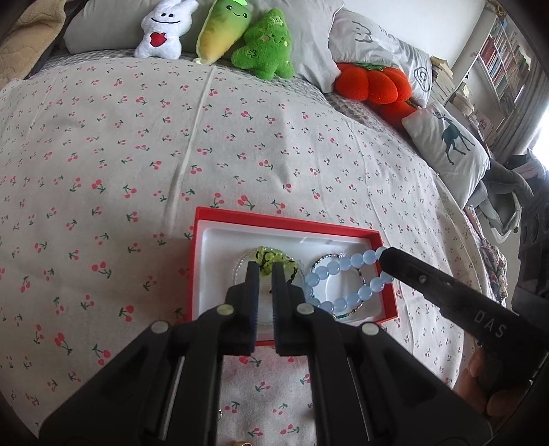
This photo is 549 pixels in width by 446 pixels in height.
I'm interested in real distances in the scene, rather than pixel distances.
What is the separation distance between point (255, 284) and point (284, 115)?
0.280 metres

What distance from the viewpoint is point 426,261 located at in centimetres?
29.9

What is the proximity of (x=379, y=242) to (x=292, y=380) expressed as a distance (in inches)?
6.15

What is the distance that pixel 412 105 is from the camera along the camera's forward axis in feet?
2.140

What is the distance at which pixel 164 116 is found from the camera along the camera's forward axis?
0.234m

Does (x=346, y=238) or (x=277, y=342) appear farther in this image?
(x=346, y=238)

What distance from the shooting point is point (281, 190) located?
245mm

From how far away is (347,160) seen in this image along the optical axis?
13.25 inches

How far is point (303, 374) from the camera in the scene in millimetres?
145

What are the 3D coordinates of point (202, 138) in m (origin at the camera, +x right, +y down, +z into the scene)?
(-0.079, -0.099, 0.248)

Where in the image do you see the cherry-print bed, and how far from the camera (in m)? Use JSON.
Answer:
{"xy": [120, 164], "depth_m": 0.182}

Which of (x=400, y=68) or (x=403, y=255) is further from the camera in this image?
(x=400, y=68)

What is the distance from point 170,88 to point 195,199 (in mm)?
190

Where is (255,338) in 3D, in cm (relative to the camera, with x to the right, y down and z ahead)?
(-0.4, 4.5, 6.8)

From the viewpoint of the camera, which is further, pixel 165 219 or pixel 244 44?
pixel 244 44

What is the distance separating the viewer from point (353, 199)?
0.308 metres

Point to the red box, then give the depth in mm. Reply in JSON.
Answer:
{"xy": [190, 274], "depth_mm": 119}

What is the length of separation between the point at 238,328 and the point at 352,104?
732 millimetres

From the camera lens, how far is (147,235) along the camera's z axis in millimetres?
162
